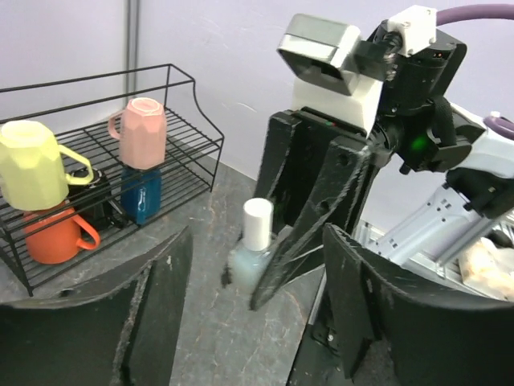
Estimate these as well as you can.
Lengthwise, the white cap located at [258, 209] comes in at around 32 millimeters.
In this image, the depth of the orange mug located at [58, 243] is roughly 512 millimeters.
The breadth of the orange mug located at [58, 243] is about 107 millimeters.
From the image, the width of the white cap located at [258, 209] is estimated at 16 millimeters.
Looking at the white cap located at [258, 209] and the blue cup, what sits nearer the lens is the white cap.
